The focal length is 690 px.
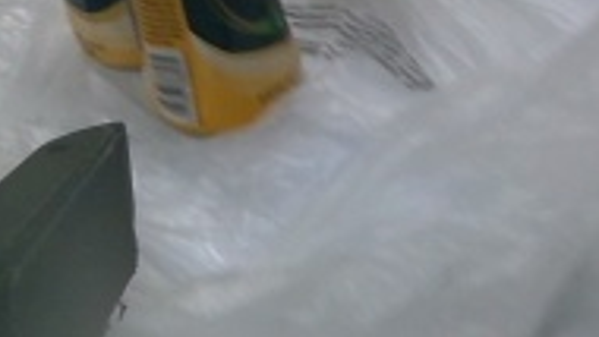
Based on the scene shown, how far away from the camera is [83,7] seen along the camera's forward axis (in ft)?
0.89

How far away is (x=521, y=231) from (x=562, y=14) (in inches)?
4.40

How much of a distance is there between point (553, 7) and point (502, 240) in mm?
120

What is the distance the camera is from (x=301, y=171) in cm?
24.1

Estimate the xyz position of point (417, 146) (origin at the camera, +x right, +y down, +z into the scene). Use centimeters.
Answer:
(4.1, -0.8, 23.6)

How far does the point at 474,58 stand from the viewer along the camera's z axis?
10.48 inches

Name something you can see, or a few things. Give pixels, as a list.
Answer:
- bag (490, 152)

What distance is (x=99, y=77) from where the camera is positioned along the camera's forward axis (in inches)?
11.41

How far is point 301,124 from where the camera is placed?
252 mm

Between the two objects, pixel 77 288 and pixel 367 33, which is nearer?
pixel 77 288

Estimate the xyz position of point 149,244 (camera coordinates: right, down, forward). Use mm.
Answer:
(-50, 25, 234)

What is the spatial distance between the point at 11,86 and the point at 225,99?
4.45 inches

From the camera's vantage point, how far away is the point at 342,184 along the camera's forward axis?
9.18 inches

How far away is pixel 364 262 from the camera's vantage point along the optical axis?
217 millimetres

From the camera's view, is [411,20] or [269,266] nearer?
[269,266]

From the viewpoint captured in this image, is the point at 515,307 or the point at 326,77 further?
the point at 326,77

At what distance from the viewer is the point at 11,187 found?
8.2 centimetres

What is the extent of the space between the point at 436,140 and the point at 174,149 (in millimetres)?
95
